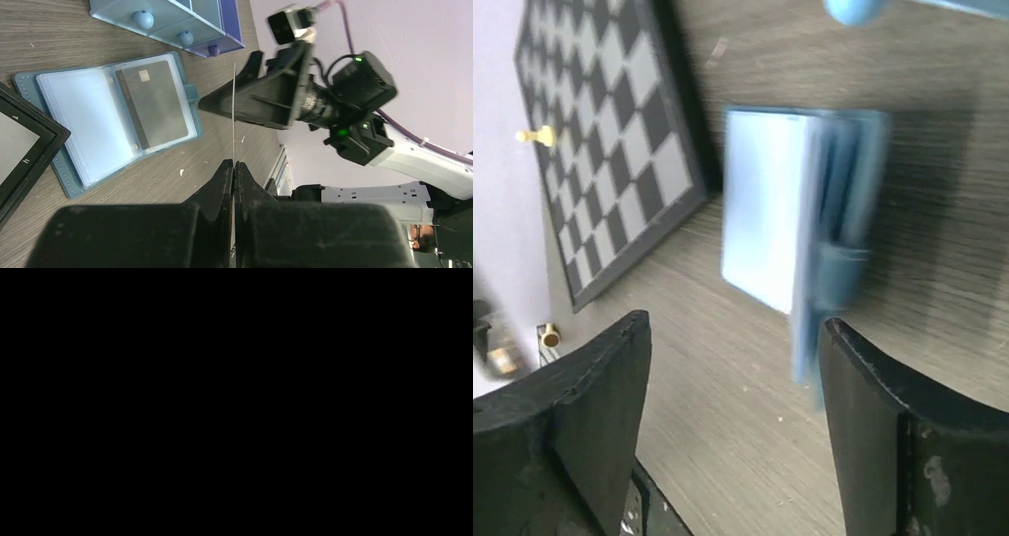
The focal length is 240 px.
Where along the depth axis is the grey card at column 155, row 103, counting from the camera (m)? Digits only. 0.254
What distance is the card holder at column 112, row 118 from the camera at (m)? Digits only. 0.231
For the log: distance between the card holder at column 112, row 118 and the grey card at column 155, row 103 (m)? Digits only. 0.044
